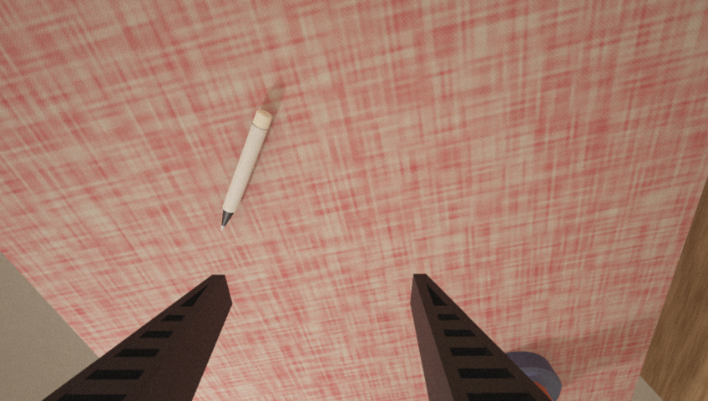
[request] How much extra distance from the camera does the surface at (239,314) have compared with the surface at (426,106) in m?
[reply] 0.078 m
[request] Kindly provide the distance between the surface at (132,245) and the pen at (245,164). Use m.
[reply] 0.126 m
[request] Depth of the pen at (245,164) from the viewer in m?
[reply] 0.195 m
[request] How far is the surface at (408,195) from me, looking through this camera in m?
[reply] 0.219 m
